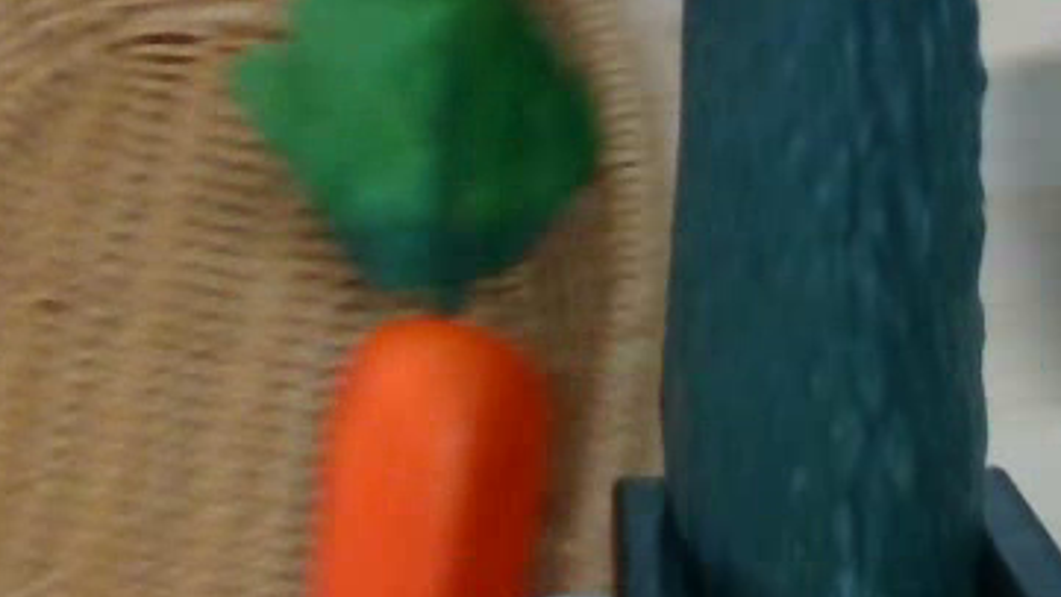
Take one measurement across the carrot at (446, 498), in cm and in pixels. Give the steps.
Real size ≈ 4.3 cm
Endpoints: (321, 489), (544, 506)
Apparent size = √((544 - 321)² + (506 - 489)²) = 224 px
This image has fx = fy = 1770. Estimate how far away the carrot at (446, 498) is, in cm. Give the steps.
Depth = focal length × real size / apparent size = 1770 × 4.3 / 224 = 34.0 cm
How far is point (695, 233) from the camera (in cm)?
17.0
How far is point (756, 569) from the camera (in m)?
0.161
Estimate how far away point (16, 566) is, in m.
0.398
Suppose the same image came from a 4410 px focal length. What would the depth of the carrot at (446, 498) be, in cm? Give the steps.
Depth = focal length × real size / apparent size = 4410 × 4.3 / 224 = 84.7 cm
